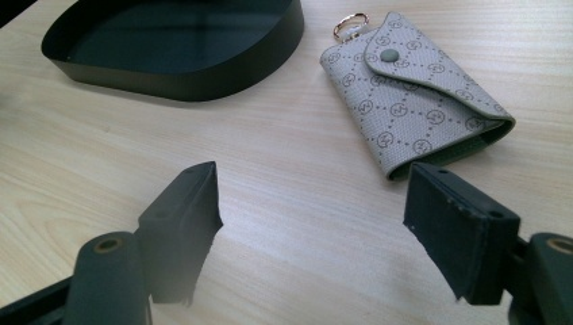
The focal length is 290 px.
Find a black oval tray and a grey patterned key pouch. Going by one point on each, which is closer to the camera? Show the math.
Black oval tray: pixel (181, 50), depth ≈ 27.9 cm
Grey patterned key pouch: pixel (429, 118), depth ≈ 14.7 cm
Depths: 14.7 < 27.9
Answer: grey patterned key pouch
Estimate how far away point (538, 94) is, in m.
0.16
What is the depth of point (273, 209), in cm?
16.6
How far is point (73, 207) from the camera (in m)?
0.21
